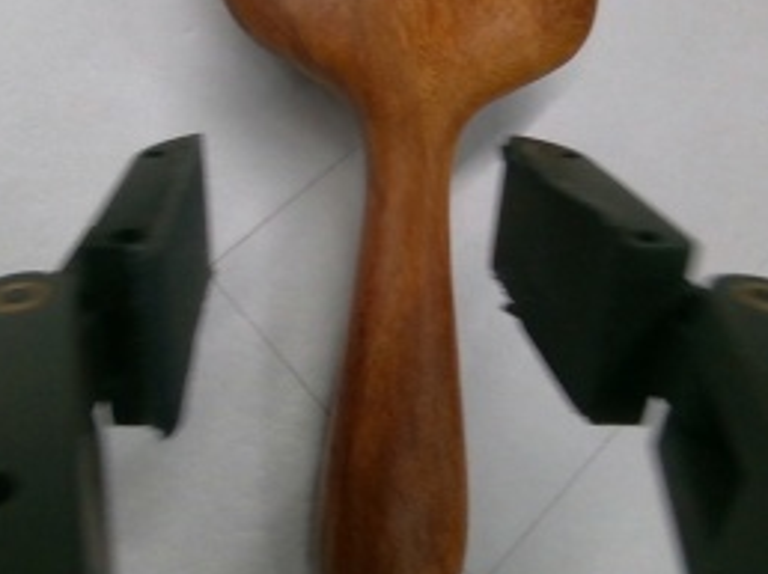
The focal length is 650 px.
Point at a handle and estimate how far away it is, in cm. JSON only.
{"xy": [394, 492], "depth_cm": 10.7}
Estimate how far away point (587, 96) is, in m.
0.17
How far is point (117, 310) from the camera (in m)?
0.08
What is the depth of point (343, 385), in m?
0.12
